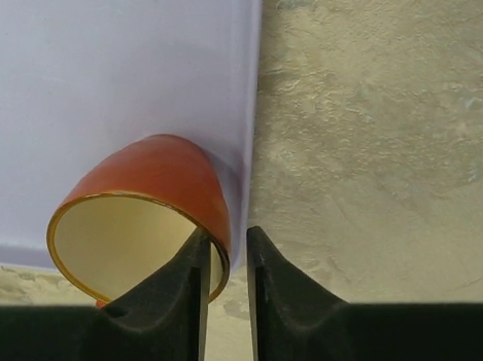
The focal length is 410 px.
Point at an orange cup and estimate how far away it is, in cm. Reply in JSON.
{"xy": [127, 218], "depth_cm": 17.1}
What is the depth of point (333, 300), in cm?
8.1
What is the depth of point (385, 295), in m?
0.230
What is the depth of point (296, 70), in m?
0.151
